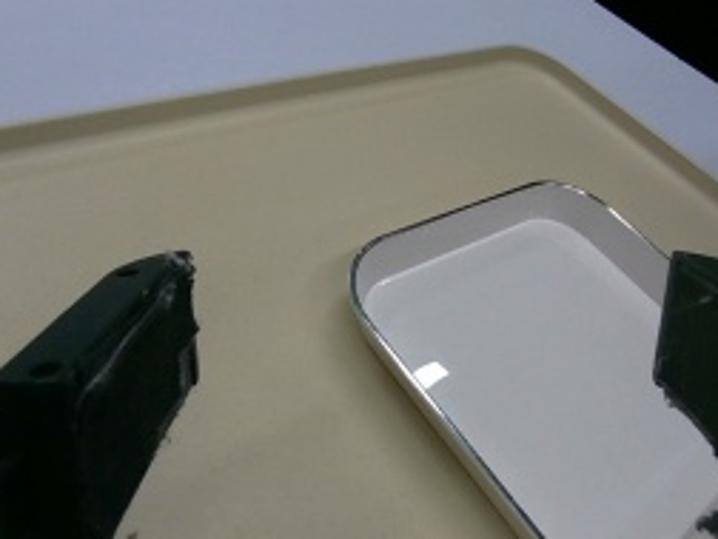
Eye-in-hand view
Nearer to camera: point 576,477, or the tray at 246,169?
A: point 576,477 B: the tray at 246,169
A: point 576,477
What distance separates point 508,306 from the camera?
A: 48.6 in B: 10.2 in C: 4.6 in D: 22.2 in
B: 10.2 in
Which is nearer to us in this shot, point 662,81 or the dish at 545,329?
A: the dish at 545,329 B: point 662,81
A: the dish at 545,329
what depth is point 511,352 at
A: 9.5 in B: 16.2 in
A: 9.5 in
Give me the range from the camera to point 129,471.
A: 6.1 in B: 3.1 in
B: 3.1 in
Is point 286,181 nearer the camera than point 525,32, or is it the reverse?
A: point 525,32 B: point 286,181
B: point 286,181
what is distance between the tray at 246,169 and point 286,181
0.7 in
